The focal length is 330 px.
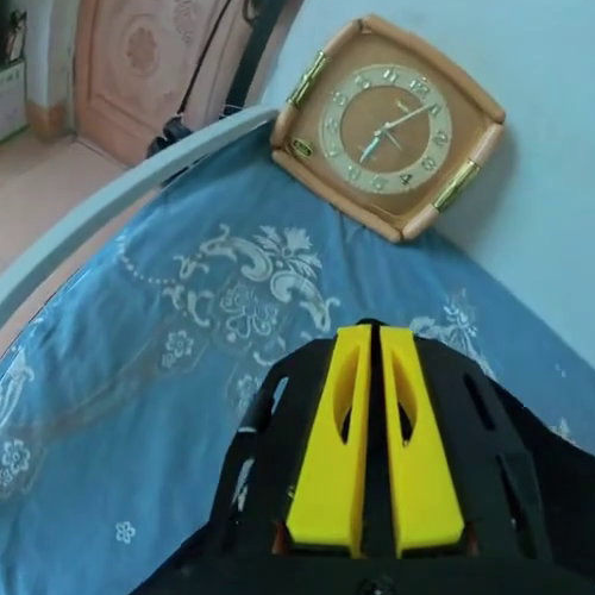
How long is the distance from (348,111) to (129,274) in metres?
0.56

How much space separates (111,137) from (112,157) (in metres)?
0.11

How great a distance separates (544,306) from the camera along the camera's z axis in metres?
0.83

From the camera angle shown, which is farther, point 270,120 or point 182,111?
point 182,111

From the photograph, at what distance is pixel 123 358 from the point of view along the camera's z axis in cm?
44.5

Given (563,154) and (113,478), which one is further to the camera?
(563,154)

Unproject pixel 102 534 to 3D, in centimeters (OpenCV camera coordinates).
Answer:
(-25.5, 26.8, 31.2)

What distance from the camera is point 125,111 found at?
1250 millimetres

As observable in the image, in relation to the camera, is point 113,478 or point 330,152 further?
point 330,152

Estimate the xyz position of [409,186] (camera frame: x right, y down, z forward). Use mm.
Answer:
(249, -264, 729)

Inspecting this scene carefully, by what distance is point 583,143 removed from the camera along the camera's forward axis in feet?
1.76

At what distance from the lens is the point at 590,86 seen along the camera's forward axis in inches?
17.92

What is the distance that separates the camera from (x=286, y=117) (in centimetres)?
71.9

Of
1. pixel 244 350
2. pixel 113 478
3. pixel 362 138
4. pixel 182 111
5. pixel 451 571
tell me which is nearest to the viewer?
pixel 451 571

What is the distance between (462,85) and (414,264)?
42.2 centimetres

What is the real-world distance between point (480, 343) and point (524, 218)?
358 mm

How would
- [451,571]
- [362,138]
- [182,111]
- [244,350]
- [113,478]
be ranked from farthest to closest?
[182,111] > [362,138] > [244,350] > [113,478] > [451,571]

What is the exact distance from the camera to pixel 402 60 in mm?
600

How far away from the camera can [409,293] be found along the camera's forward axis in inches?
27.67

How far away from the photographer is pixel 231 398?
1.533ft

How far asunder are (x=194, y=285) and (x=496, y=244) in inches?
30.15

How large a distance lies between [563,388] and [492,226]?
518mm

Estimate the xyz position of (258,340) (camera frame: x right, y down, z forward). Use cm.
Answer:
(-6.2, 6.7, 53.2)
